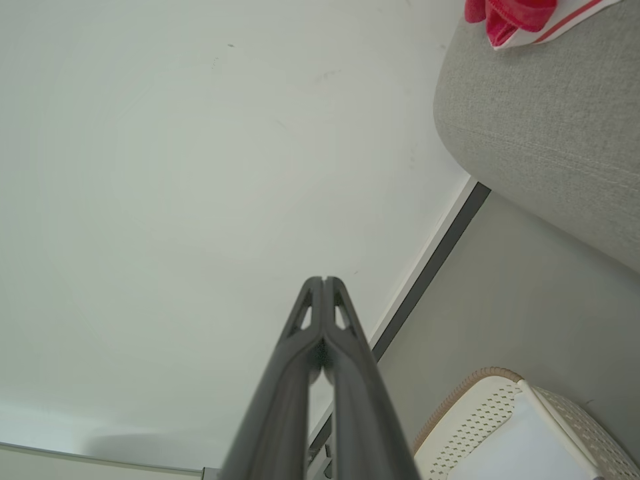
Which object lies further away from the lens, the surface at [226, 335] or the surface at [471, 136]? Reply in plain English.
In this photo, of the surface at [226, 335] and the surface at [471, 136], the more distant one is the surface at [226, 335].
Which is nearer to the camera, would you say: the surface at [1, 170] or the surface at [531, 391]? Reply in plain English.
Comparing the surface at [1, 170] with the surface at [531, 391], the nearer to the camera is the surface at [531, 391].
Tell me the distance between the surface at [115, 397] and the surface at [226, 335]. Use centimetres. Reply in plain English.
The estimated distance from the surface at [226, 335] to the surface at [115, 397] is 39.2cm.
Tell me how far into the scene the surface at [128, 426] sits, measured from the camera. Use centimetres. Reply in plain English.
The photo places the surface at [128, 426] at a depth of 93.6cm.
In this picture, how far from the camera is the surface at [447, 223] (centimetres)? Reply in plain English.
The surface at [447, 223] appears at a camera distance of 73.1cm.
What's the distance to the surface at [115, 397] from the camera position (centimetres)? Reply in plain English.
The camera sees the surface at [115, 397] at a depth of 87.8cm.
